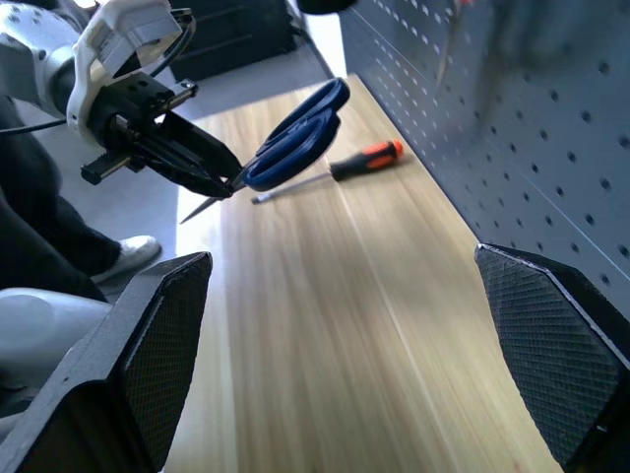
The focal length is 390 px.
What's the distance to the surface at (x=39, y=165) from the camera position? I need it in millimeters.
approximately 919 mm
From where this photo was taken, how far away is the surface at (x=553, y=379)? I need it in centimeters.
approximately 7 cm
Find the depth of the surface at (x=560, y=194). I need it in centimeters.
approximately 23 cm
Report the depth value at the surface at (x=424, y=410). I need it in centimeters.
approximately 25 cm
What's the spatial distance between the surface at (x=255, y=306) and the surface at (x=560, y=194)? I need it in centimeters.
approximately 24 cm
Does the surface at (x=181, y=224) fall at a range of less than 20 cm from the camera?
no
